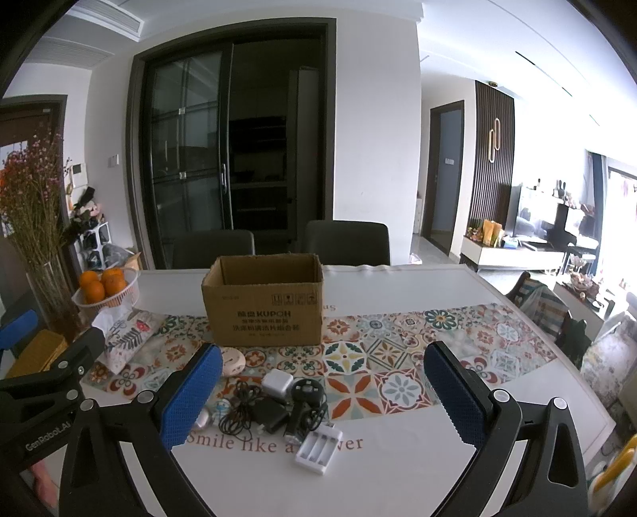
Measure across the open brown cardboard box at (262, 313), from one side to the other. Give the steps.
Actual span ≈ 20.7 cm
Edge pixels: (261, 254), (264, 347)
Span in pixels = √((264 - 261)² + (347 - 254)²) = 93 px
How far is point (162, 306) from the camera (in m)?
0.60
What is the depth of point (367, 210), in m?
1.61
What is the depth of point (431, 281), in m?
0.77
